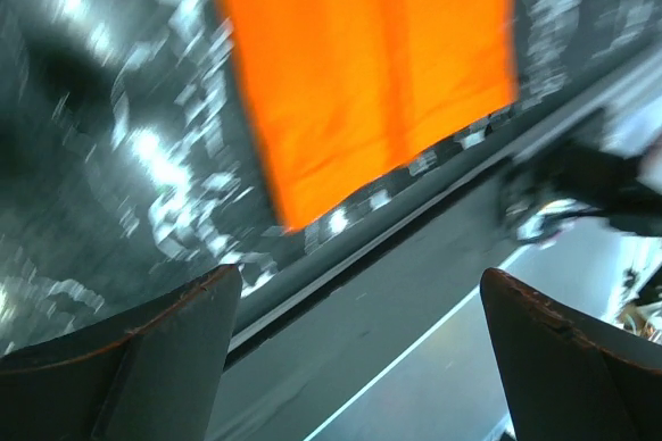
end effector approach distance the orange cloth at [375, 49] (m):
0.170
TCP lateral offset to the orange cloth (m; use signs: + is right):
0.007
